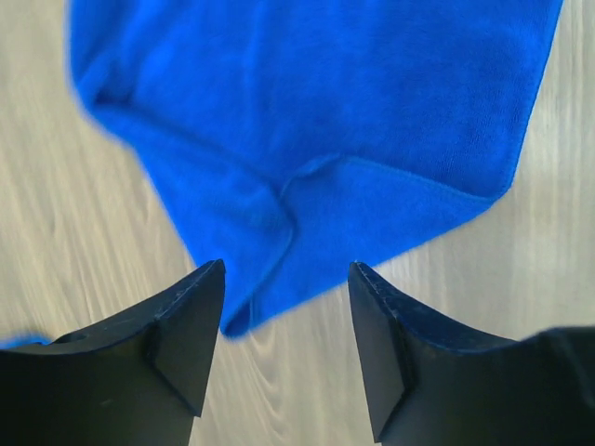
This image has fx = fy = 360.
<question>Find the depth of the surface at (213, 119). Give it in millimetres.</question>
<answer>That's 233mm.</answer>
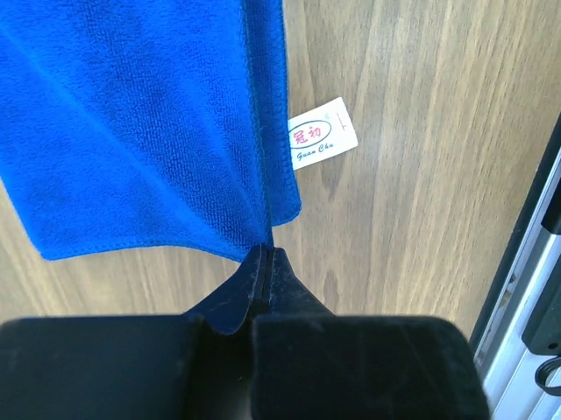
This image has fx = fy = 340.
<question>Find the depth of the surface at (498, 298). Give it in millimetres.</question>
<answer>That's 226mm.</answer>
